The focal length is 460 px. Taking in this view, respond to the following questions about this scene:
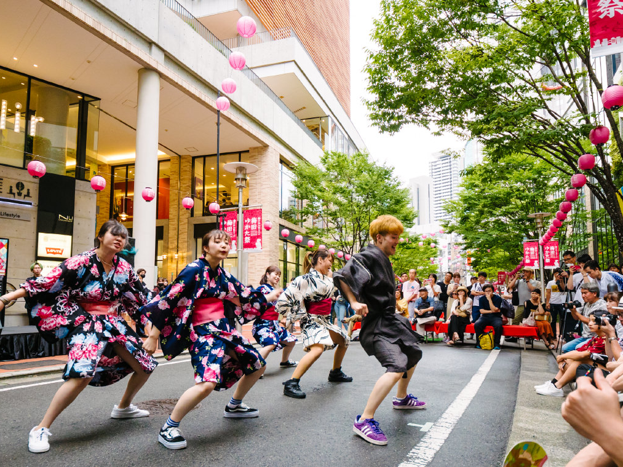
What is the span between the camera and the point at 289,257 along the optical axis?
27.2 m

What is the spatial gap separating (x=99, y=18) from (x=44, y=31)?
4.96 feet

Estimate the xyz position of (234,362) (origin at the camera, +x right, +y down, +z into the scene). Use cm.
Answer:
(-64, 107, 376)

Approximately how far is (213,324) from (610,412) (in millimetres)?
2969

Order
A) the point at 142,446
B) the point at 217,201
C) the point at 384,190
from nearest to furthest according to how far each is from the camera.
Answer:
the point at 142,446 → the point at 217,201 → the point at 384,190

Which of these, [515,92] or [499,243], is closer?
[515,92]

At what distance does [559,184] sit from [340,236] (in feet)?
34.7

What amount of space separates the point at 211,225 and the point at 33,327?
1500 cm

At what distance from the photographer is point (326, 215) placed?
2425cm

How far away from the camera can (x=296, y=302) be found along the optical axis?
18.8 feet

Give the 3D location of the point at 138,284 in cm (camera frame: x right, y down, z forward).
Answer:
(-150, 44, 395)

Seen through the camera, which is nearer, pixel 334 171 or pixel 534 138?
pixel 534 138

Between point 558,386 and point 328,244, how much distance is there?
19.4 meters

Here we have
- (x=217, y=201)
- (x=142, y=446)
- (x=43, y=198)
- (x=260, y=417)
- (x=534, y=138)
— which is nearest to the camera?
(x=142, y=446)

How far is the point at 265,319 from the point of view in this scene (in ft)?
14.0

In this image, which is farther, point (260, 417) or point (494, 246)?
point (494, 246)

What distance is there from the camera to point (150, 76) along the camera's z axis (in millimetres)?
15043

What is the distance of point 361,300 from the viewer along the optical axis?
3896 millimetres

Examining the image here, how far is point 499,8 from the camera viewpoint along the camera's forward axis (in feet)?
31.1

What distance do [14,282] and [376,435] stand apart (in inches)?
559

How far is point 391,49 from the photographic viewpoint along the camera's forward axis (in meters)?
10.6

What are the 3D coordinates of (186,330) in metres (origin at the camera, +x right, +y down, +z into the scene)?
(-1.00, 0.78, 3.65)

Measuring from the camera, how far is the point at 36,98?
50.1ft
